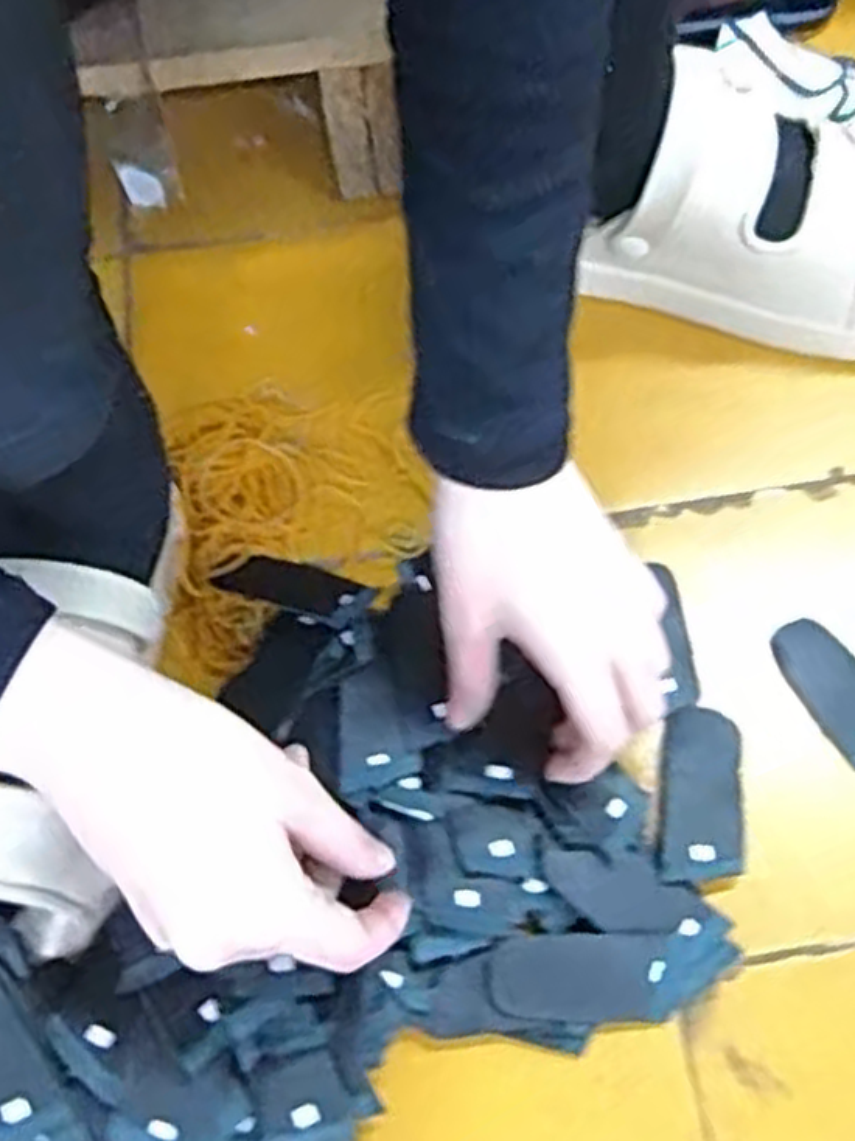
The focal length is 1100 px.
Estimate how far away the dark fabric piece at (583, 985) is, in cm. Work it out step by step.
Opposite edges: (487, 969), (660, 969)
Real span ≈ 6.7 cm
Span in pixels = 660 - 487 = 173 px
Depth = focal length × real span / span in pixels = 1100 × 6.7 / 173 = 42.6 cm
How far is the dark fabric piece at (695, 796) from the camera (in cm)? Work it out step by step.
Opposite edges: (698, 706), (697, 887)
Real span ≈ 7.5 cm
Span in pixels = √((698 - 697)² + (887 - 706)²) = 181 px
Depth = focal length × real span / span in pixels = 1100 × 7.5 / 181 = 45.6 cm
